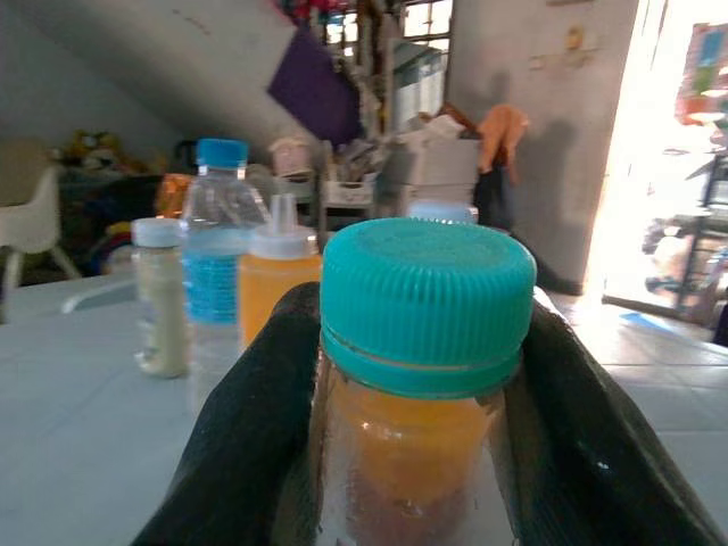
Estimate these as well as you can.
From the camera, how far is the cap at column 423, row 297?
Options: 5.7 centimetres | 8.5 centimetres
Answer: 5.7 centimetres
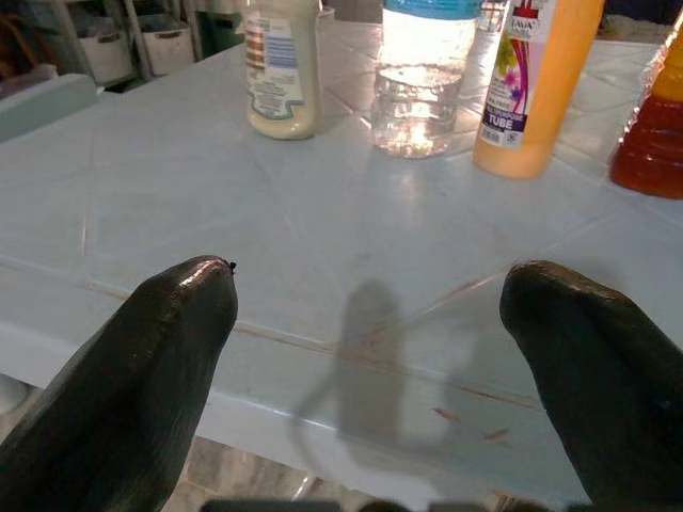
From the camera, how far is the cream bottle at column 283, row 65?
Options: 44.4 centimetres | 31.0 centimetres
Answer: 31.0 centimetres
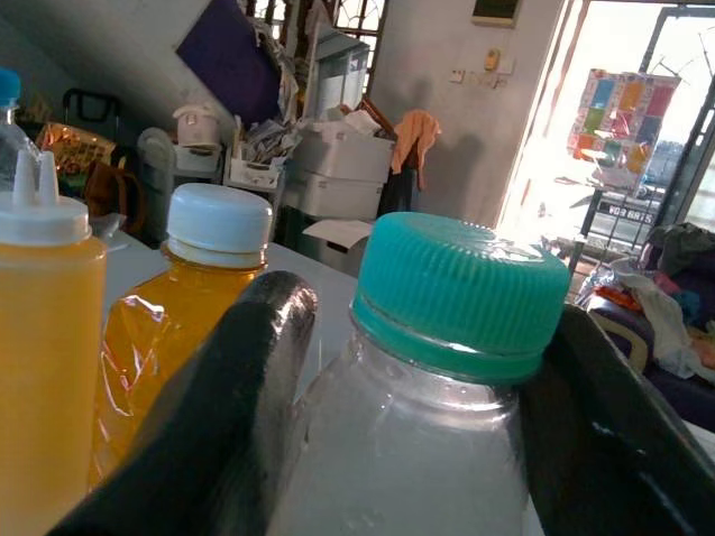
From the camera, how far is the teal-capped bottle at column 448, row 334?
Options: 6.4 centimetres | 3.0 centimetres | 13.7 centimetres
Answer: 6.4 centimetres
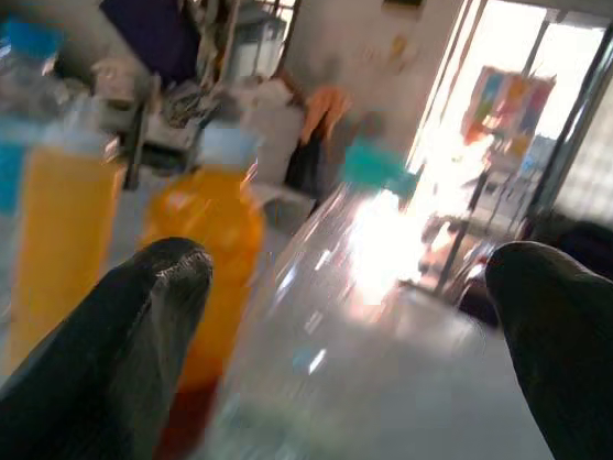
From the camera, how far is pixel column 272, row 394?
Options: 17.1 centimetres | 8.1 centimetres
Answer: 17.1 centimetres
